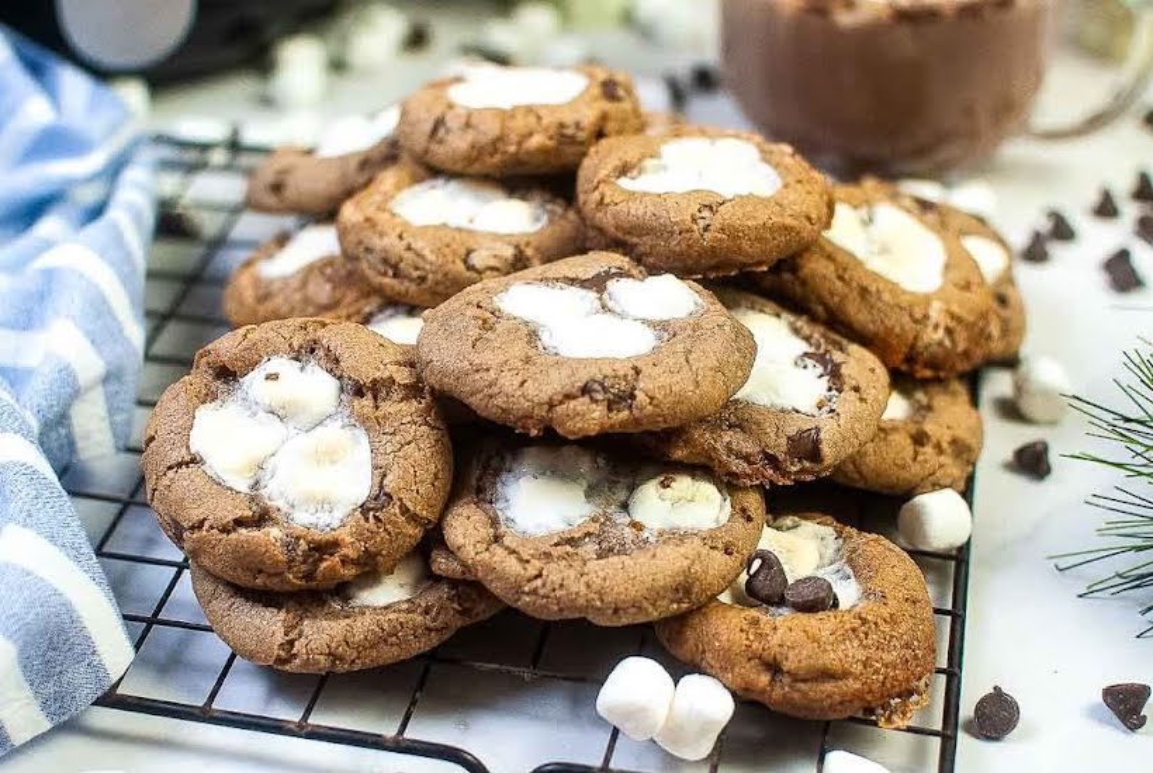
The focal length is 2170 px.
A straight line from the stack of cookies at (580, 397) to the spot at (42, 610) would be twelve centimetres long.
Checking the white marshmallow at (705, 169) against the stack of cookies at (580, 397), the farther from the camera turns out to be the white marshmallow.
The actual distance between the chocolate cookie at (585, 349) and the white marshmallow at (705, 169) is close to seven centimetres.
